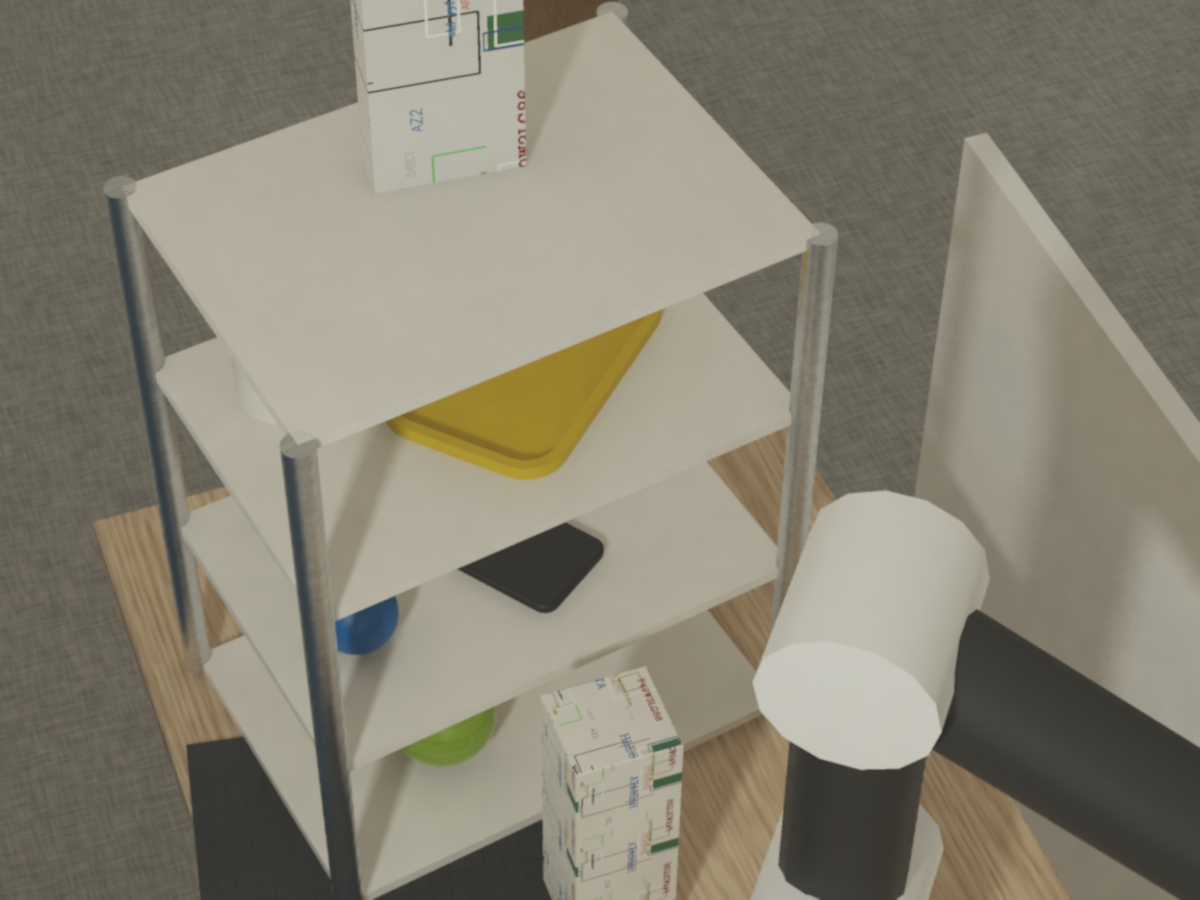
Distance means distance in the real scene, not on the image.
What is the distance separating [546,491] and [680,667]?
1.115 ft

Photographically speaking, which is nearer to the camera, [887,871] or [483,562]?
[887,871]

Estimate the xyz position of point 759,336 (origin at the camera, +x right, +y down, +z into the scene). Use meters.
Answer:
(0.193, -0.137, 3.229)

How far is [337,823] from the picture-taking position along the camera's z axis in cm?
176.0

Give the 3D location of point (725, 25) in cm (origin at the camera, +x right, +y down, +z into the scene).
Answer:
(17.1, -57.8, 363.8)

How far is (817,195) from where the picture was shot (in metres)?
3.403

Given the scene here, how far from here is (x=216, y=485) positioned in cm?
305.8

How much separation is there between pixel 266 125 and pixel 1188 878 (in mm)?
2219

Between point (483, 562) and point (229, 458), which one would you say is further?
point (483, 562)

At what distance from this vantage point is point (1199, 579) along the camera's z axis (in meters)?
1.979

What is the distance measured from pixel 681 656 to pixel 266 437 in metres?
0.421

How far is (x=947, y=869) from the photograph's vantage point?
188.4cm

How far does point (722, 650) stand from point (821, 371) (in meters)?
0.359

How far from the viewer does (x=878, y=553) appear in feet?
4.830

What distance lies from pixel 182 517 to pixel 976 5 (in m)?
2.083

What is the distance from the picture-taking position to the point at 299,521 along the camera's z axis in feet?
5.051

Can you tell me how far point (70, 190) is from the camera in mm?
3399

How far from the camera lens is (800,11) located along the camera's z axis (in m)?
3.660

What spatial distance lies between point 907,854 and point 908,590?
240mm

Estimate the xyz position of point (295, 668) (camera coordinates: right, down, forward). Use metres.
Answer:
(-0.204, 0.146, 1.790)
